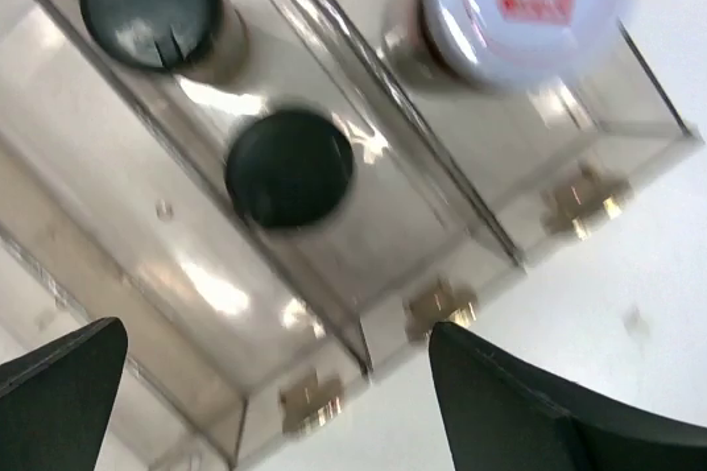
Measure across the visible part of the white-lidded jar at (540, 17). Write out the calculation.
Actual span ~ 5.8 cm
Endpoints: (421, 17), (620, 17)
Span in the image = 620 - 421 = 199 px
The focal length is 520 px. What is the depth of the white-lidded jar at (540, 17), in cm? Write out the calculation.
Distance = focal length * actual span / span in the image = 520 * 5.8 / 199 = 15.2 cm
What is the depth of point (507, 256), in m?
0.221
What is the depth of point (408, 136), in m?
0.253
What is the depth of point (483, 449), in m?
0.108
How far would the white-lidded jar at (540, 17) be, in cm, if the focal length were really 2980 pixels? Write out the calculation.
Distance = focal length * actual span / span in the image = 2980 * 5.8 / 199 = 86.9 cm
